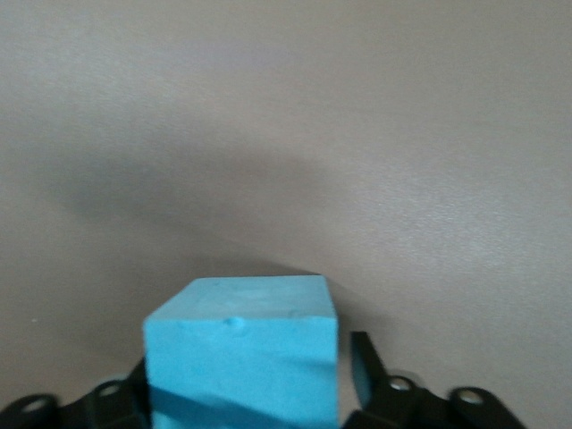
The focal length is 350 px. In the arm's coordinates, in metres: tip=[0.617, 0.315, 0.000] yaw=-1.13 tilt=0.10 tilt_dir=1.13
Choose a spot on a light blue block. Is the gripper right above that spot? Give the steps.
Light blue block: pixel (241, 348)
Where the gripper would land: (265, 341)
Offset right in the picture ≈ -0.001 m
Offset up in the picture ≈ 0.022 m, after correcting for the viewing angle (in raw pixels, the point is below the landing spot)
Picture right, in the arm's axes = (cos(yaw), sin(yaw)) = (cos(-1.13), sin(-1.13)) = (0.427, -0.904)
Picture up, in the arm's axes = (-sin(yaw), cos(yaw)) = (0.904, 0.427)
Move = offset right · picture right + offset up · picture up = -0.001 · (0.427, -0.904) + 0.022 · (0.904, 0.427) = (0.019, 0.010) m
Goal = tip + move = (0.617, 0.315) + (0.019, 0.010) = (0.636, 0.325) m
Length of the move = √(0.019² + 0.010²) = 0.021 m
Lined up (within 0.02 m)? 0.021 ≥ 0.02, so no
